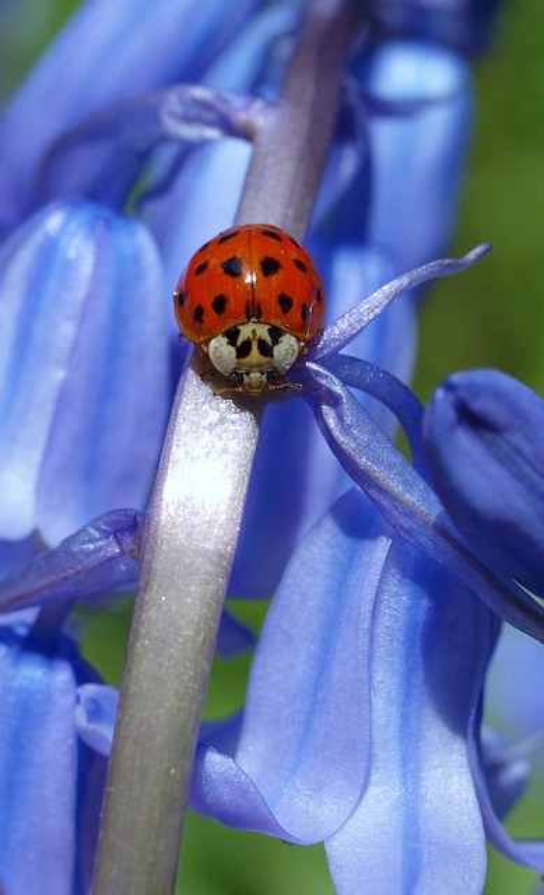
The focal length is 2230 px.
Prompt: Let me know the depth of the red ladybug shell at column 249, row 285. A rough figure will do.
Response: 3 in

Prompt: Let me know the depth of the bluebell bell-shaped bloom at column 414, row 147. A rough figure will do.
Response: 4 in

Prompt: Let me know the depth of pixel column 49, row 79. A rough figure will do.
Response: 4 in

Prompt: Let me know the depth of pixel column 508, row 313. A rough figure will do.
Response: 5 in

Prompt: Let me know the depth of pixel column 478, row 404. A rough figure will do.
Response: 3 in

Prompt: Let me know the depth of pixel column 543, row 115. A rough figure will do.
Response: 5 in

